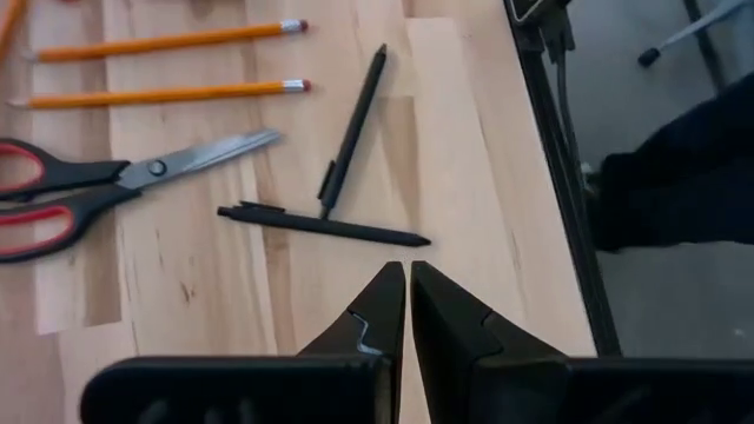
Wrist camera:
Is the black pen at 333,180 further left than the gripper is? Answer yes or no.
yes
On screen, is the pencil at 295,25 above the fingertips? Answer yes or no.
yes
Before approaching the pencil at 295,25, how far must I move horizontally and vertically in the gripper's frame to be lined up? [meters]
left: 0.073 meters, up: 0.092 meters
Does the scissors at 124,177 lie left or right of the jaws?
left
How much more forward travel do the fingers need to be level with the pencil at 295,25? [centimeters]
21.5 centimeters
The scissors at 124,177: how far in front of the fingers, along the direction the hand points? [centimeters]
13.4 centimeters
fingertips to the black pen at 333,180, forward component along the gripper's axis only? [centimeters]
15.7 centimeters
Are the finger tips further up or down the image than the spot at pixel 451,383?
up
